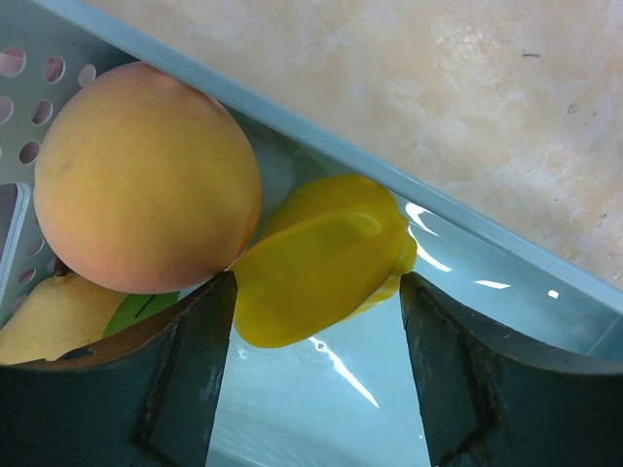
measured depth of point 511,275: 7 in
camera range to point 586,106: 6 in
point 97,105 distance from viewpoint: 4 in
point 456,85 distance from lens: 6 in
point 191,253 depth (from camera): 5 in
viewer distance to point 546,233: 7 in
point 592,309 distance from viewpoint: 8 in
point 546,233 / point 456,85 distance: 3 in
